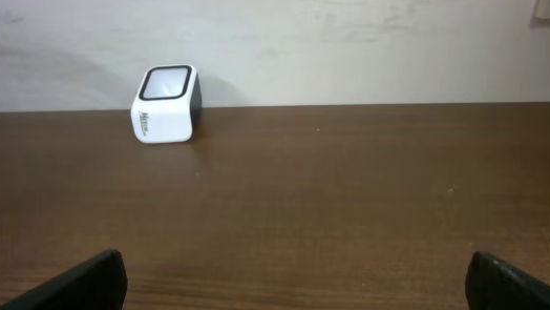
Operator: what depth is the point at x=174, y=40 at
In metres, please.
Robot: 0.599
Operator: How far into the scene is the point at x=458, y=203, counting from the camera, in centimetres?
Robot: 36.4
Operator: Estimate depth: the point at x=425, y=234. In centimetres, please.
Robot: 32.9
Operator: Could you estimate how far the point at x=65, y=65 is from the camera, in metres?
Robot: 0.648
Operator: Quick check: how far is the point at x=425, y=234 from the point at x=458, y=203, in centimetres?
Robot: 6.9
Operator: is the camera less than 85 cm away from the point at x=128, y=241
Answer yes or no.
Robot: yes
